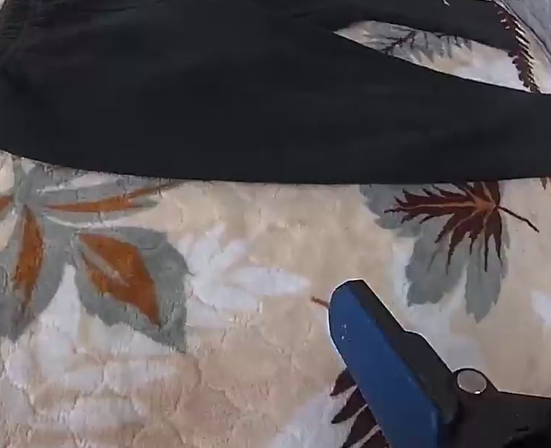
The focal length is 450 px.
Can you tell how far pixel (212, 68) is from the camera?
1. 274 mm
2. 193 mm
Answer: 1.
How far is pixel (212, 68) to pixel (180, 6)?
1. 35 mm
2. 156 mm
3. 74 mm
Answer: 3.
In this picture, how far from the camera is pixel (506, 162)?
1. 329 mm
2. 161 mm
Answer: 1.
